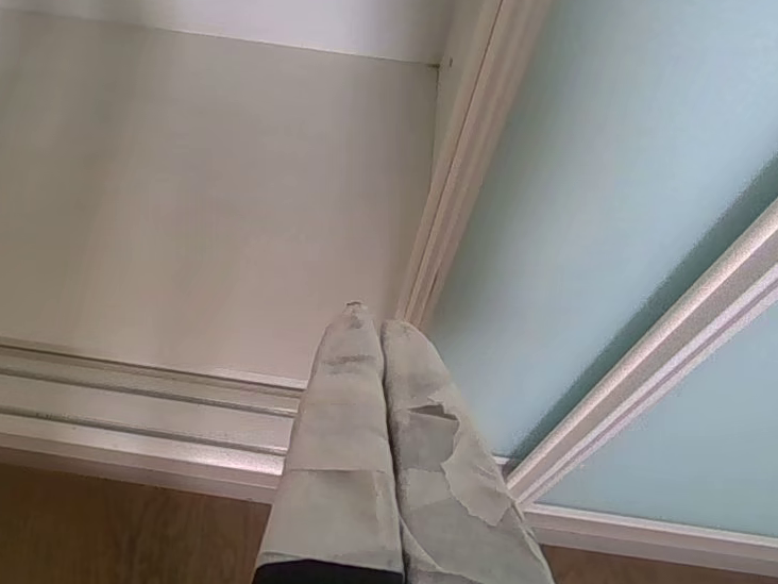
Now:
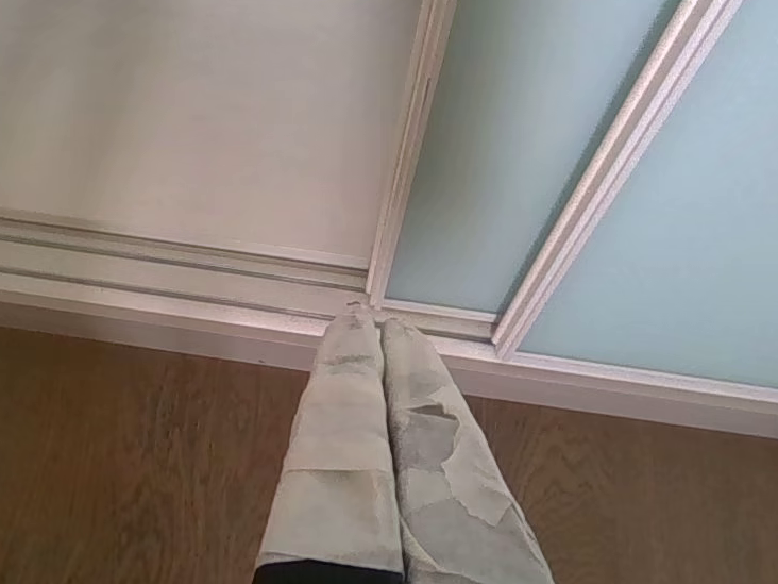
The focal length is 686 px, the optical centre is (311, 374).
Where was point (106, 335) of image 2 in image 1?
[80, 469]
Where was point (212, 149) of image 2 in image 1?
[197, 259]
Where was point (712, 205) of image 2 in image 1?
[773, 410]
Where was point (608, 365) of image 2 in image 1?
[636, 518]
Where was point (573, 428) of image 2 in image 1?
[594, 573]
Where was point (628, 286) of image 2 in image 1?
[666, 465]
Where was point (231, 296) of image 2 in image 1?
[216, 434]
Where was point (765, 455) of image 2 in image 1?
out of view
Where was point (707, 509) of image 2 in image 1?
out of view
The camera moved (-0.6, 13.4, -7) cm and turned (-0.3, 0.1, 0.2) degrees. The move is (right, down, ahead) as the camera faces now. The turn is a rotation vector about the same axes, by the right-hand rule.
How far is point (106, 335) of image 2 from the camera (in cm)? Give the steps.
Match in image 1: (80, 469)
Lens distortion: small
With the camera's turn undone = (80, 469) rotated by (0.3, -0.1, -0.2) degrees = (79, 466)
Disparity in y = 466 - 335 = 131 px
Pixels from centre = 466 - 374 = 92 px
Depth = (focal length × move down - pixels from centre × move ahead) / disparity = (686 × 13.4 - 92 × (-7)) / 131 = (9192.4 - (-644)) / 131 = 9836.4 / 131 = 75.1 cm
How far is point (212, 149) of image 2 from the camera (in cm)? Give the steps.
Match in image 1: (197, 259)
Lens distortion: small
With the camera's turn undone = (197, 259) rotated by (0.3, -0.1, -0.2) degrees = (195, 256)
Disparity in y = 256 - 149 = 107 px
Pixels from centre = 256 - 374 = -118 px
Depth = (focal length × move down - pixels from centre × move ahead) / disparity = (686 × 13.4 - (-118) × (-7)) / 107 = (9192.4 - 826) / 107 = 8366.4 / 107 = 78.2 cm
